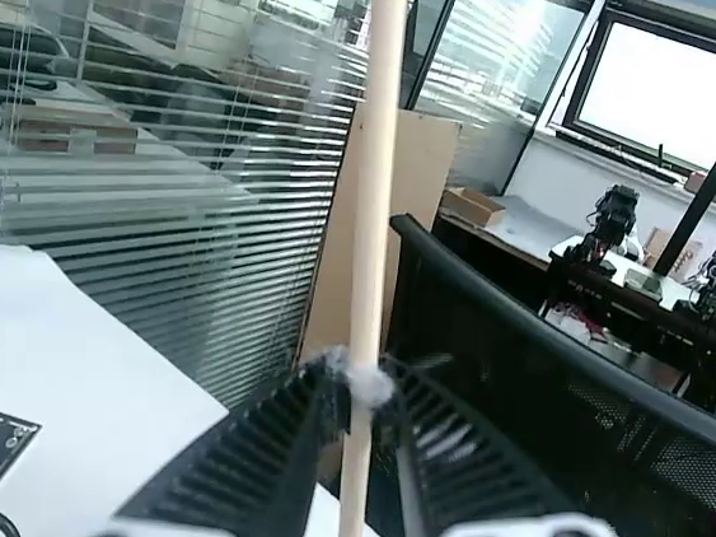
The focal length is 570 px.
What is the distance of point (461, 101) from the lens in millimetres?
1507

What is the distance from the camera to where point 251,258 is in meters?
1.132

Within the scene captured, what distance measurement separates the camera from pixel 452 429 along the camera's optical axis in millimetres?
102

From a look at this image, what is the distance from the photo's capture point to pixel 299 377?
11.9cm

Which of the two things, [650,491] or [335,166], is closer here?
[650,491]

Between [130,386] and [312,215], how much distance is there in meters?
0.713

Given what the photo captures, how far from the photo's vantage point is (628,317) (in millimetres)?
1126

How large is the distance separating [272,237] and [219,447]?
106.9 centimetres

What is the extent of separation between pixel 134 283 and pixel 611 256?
96.6 centimetres

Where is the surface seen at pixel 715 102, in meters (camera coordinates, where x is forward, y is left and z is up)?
(1.722, -1.098, 0.510)

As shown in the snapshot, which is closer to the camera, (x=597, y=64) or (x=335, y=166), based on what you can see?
(x=335, y=166)

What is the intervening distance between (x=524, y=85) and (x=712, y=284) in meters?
0.977

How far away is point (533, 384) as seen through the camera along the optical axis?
55.6 cm

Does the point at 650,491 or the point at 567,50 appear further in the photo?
the point at 567,50

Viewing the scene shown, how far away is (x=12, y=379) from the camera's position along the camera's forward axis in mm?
502

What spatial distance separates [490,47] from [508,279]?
614mm

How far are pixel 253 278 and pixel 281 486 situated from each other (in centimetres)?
108.5

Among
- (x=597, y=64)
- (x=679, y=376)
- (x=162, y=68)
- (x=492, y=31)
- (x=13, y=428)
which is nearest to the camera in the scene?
(x=13, y=428)

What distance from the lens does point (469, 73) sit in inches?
58.21

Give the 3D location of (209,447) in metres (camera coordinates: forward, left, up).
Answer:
(0.096, 0.025, -0.030)

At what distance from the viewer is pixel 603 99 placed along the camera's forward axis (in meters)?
1.905

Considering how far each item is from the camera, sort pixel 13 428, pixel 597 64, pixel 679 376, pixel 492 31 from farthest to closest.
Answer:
1. pixel 597 64
2. pixel 492 31
3. pixel 679 376
4. pixel 13 428

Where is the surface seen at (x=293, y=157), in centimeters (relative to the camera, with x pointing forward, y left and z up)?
(110.3, 12.4, 21.3)
